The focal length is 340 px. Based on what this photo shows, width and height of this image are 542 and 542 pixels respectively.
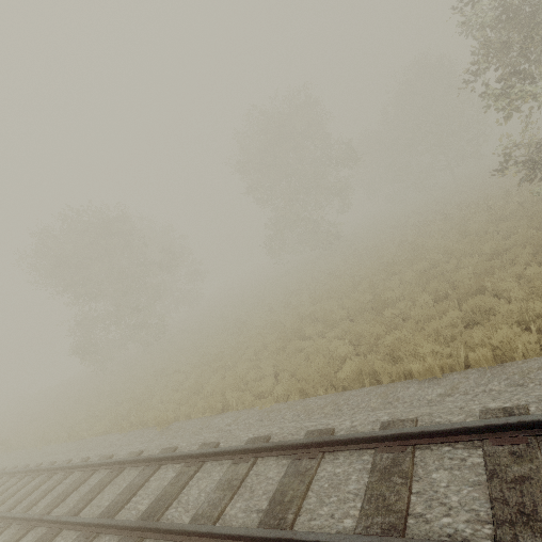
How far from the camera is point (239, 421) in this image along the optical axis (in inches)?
318

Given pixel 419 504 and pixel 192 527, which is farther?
pixel 192 527

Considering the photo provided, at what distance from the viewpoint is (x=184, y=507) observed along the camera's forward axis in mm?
5754

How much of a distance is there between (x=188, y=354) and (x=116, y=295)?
8.98 metres

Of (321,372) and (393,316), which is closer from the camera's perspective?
(321,372)

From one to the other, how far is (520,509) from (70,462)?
11.9 m

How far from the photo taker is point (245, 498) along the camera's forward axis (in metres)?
5.20

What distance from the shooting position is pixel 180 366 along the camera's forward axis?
17844 mm

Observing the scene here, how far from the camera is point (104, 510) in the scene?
6.80m

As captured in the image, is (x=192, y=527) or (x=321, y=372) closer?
(x=192, y=527)

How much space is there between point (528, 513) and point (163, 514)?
5.33 m

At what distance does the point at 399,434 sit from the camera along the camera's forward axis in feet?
15.0

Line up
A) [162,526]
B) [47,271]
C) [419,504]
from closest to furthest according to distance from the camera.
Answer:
[419,504], [162,526], [47,271]

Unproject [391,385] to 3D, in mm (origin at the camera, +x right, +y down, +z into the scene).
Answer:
(2321, 2214, 6537)

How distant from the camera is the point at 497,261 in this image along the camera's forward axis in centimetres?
958

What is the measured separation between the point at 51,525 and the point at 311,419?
5834 mm

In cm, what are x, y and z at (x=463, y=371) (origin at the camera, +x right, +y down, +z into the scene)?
(335, 175, 585)

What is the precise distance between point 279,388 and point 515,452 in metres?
6.19

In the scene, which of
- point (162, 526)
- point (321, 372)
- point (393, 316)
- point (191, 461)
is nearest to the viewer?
point (162, 526)

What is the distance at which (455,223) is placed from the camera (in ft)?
59.1

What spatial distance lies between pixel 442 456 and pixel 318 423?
2431 millimetres
